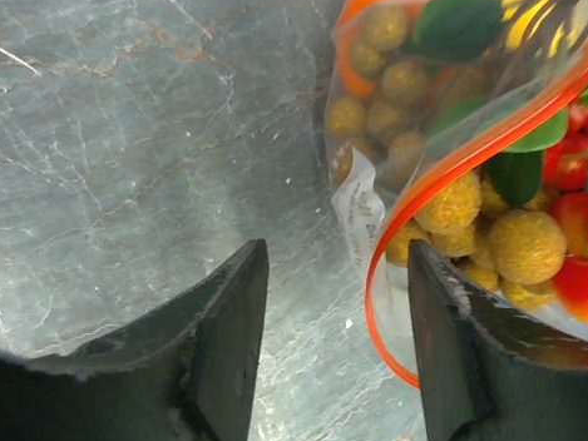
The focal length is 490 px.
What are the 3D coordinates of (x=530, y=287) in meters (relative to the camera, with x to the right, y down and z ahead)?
(0.090, 0.026, 0.179)

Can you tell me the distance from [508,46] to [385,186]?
68 millimetres

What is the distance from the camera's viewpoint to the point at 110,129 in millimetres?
257

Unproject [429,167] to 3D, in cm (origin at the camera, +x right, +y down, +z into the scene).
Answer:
(4.4, -1.7, 15.5)

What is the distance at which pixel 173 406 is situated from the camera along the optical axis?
0.069 meters

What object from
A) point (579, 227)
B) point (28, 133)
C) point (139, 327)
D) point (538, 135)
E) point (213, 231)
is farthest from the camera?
point (213, 231)

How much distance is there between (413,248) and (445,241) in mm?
55

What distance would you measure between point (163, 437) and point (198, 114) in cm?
22.7

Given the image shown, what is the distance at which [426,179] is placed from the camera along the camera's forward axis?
0.481ft

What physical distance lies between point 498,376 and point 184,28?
0.844ft

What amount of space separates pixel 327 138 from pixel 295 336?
0.386 ft

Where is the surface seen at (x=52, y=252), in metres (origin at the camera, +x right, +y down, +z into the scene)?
(-0.116, 0.015, 0.249)

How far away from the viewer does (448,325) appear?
0.091 meters

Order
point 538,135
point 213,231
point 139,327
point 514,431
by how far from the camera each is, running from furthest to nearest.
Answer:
point 213,231, point 538,135, point 139,327, point 514,431

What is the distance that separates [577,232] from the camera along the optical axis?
0.542 ft

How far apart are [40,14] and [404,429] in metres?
0.317

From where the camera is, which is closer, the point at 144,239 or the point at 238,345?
the point at 238,345

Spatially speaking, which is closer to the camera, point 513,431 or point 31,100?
point 513,431

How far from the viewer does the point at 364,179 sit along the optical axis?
0.656 feet

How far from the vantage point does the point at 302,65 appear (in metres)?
0.295

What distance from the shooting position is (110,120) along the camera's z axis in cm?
25.7

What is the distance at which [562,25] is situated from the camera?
140 mm
